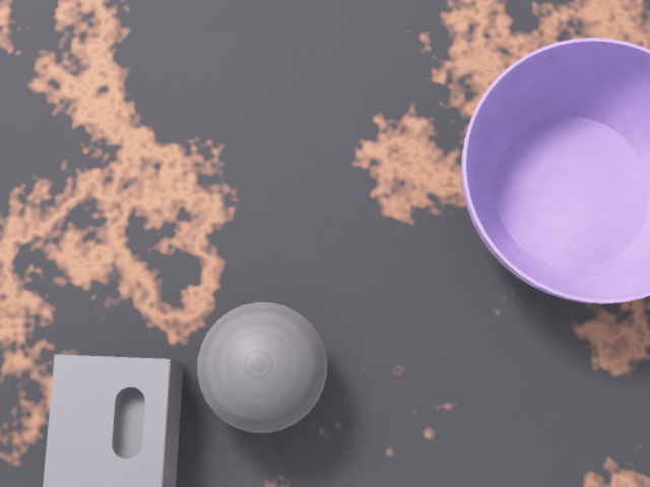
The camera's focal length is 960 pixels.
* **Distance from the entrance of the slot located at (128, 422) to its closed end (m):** 0.011
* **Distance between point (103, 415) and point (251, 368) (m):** 0.081
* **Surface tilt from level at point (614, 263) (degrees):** 49
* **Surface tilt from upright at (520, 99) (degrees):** 31
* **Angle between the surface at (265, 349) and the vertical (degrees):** 77
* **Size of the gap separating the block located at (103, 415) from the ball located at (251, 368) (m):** 0.013
